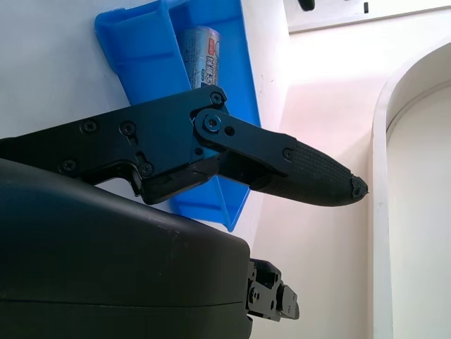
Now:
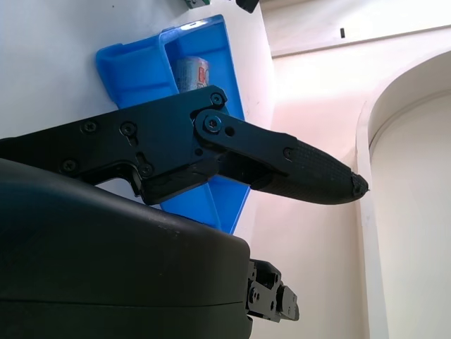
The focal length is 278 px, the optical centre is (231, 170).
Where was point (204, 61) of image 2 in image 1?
[215, 32]
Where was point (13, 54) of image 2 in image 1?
out of view
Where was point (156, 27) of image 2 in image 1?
out of view
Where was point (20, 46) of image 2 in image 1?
out of view
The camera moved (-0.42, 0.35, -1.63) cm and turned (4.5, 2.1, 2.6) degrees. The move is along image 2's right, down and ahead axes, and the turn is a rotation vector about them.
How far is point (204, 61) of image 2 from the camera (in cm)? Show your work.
Match in image 1: (215, 32)
Lens distortion: small
Corrected for the turn = (215, 32) rotated by (-4.5, -2.1, -2.6) degrees = (200, 59)
Shift in x = 200 - 204 = -4 px, too small to triangulate
Depth by eye ~ 31.7 cm
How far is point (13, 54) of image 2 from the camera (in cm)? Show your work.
Match in image 1: out of view, so can't triangulate
Depth by eye ~ 16.3 cm
